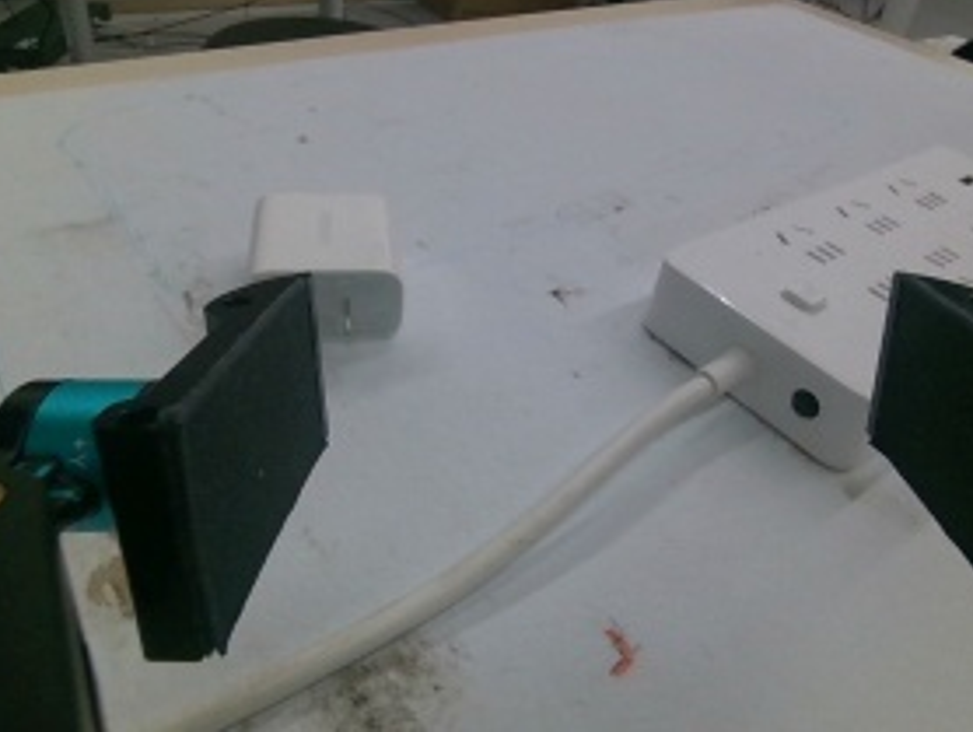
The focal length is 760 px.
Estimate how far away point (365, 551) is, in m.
0.18
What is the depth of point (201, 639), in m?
0.07
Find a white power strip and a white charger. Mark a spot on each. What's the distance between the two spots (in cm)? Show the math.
White power strip: pixel (771, 288), depth ≈ 24.6 cm
White charger: pixel (323, 236), depth ≈ 24.0 cm
Offset across the image ≈ 14.5 cm
Depth offset = 24.6 - 24.0 = 0.6 cm
Distance = sqrt(offset across the image^2 + depth offset^2) = sqrt(14.5^2 + 0.6^2) = 14.5 cm
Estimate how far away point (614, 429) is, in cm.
22.8
